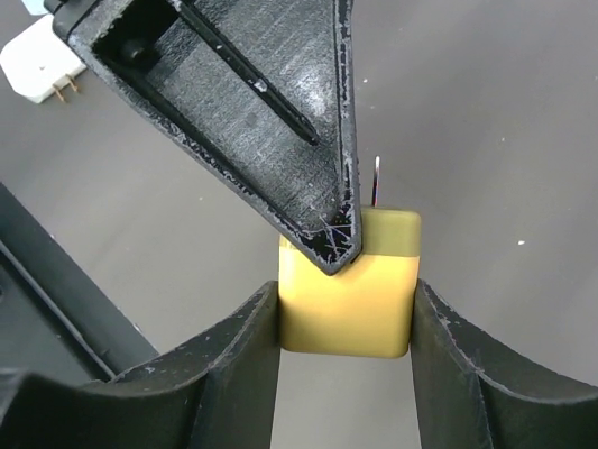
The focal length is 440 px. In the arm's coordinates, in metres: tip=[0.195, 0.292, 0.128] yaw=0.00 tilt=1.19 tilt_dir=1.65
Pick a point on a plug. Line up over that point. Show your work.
Plug: pixel (40, 61)
Where the gripper would land: (347, 290)
Error right in the image ≈ -0.266 m
Error up in the image ≈ 0.204 m
Image right, in the arm's axes = (cos(yaw), sin(yaw)) = (cos(0.00), sin(0.00)) = (1.000, 0.000)
Image up, in the arm's axes = (-sin(yaw), cos(yaw)) = (0.000, 1.000)
Move = error right * image right + error up * image up = -0.266 * (1.000, 0.000) + 0.204 * (0.000, 1.000) = (-0.266, 0.204) m
Target = tip + move = (0.195, 0.292) + (-0.266, 0.204) = (-0.071, 0.496) m
Length of the move = sqrt((-0.266)^2 + 0.204^2) = 0.335 m
Lined up to begin with (within 0.02 m)? 0.335 >= 0.02, so no
